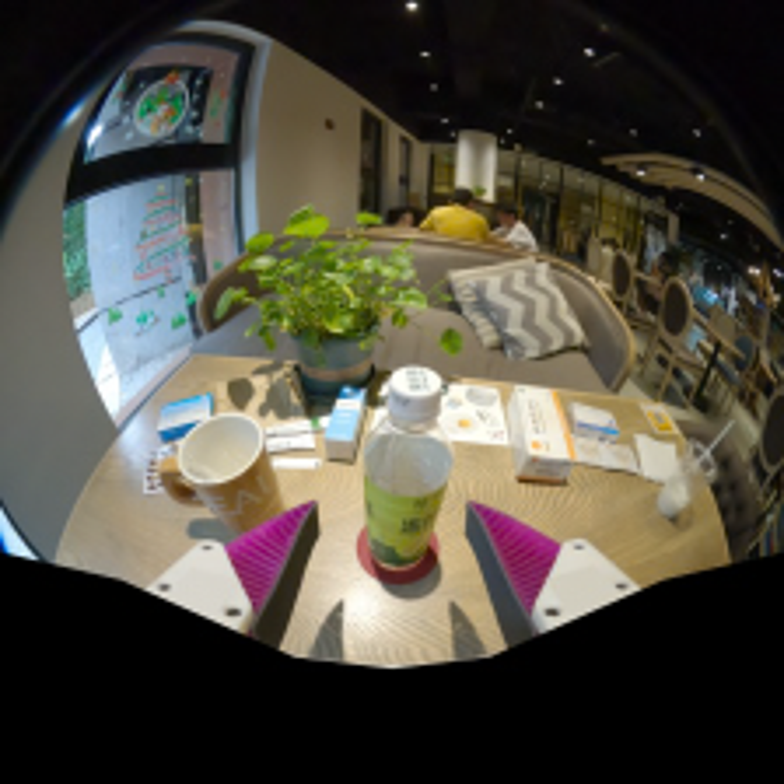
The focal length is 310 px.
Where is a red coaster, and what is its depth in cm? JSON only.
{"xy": [414, 572], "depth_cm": 27.7}
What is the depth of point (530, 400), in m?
0.44
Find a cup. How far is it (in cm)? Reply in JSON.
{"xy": [225, 467], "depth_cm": 29.0}
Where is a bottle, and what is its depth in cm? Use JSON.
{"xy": [411, 460], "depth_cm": 17.1}
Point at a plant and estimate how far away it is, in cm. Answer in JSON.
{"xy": [323, 288], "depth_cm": 38.8}
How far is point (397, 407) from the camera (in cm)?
16.2
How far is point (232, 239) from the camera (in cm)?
141.6
